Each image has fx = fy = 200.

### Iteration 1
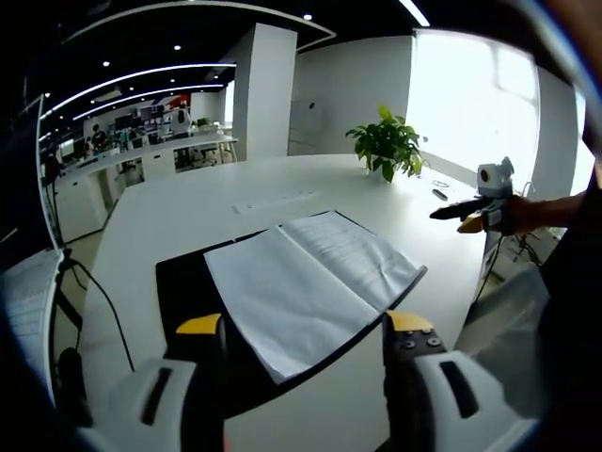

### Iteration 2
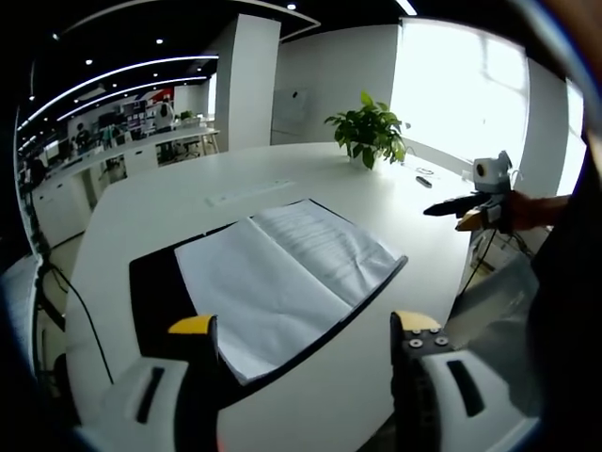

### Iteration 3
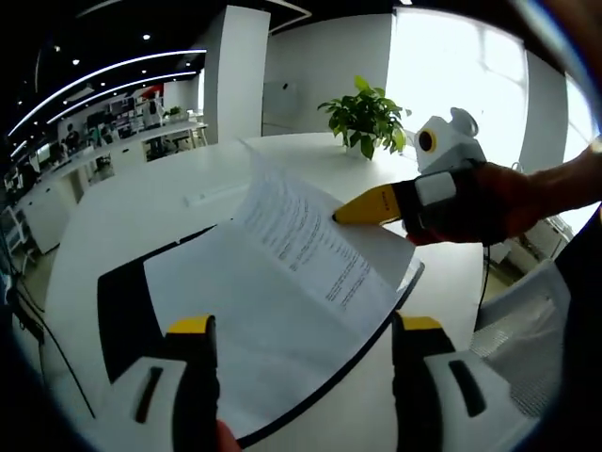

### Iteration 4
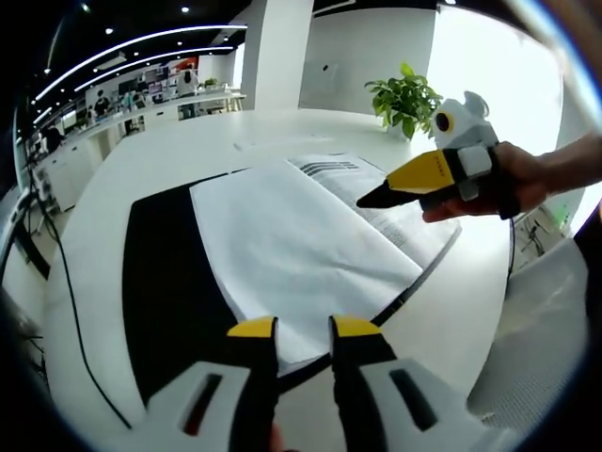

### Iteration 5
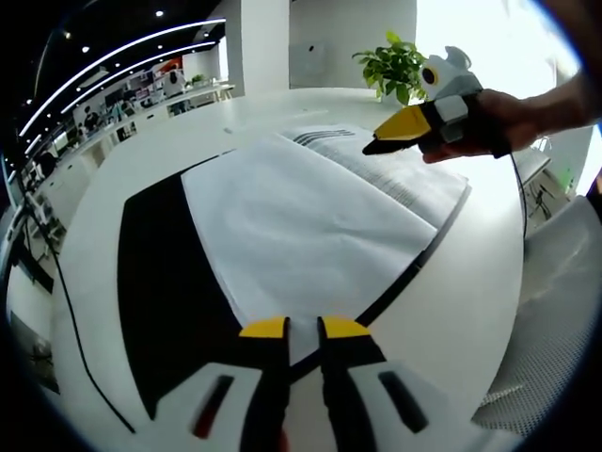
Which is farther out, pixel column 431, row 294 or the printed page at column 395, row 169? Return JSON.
{"result": "printed page at column 395, row 169"}
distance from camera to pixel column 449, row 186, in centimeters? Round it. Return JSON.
{"result_cm": 22}
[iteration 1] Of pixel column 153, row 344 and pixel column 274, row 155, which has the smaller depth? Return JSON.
{"result": "pixel column 153, row 344"}
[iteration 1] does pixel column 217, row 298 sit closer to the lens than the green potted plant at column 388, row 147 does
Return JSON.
{"result": true}
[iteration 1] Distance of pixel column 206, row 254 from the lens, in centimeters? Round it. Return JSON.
{"result_cm": 37}
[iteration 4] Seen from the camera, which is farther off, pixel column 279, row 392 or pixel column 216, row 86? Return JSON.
{"result": "pixel column 216, row 86"}
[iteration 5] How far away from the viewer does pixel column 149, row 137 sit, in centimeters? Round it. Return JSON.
{"result_cm": 48}
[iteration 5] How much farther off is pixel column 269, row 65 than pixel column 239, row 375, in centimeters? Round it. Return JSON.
{"result_cm": 202}
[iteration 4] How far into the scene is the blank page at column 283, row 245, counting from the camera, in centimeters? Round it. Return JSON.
{"result_cm": 21}
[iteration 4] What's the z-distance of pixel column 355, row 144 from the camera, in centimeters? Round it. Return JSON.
{"result_cm": 55}
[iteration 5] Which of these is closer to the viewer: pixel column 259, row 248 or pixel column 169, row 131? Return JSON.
{"result": "pixel column 259, row 248"}
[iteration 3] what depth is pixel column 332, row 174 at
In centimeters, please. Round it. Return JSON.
{"result_cm": 62}
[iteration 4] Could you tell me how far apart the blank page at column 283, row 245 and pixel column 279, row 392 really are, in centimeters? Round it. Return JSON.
{"result_cm": 14}
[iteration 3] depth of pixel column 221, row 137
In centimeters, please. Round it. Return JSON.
{"result_cm": 243}
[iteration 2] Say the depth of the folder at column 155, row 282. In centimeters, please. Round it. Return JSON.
{"result_cm": 26}
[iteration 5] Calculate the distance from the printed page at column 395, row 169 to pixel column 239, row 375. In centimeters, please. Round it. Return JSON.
{"result_cm": 28}
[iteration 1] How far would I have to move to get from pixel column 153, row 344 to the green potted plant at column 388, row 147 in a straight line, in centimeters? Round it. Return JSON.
{"result_cm": 100}
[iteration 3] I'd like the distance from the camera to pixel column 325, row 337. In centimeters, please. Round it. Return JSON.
{"result_cm": 19}
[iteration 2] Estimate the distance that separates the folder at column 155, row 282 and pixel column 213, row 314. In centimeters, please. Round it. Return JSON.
{"result_cm": 14}
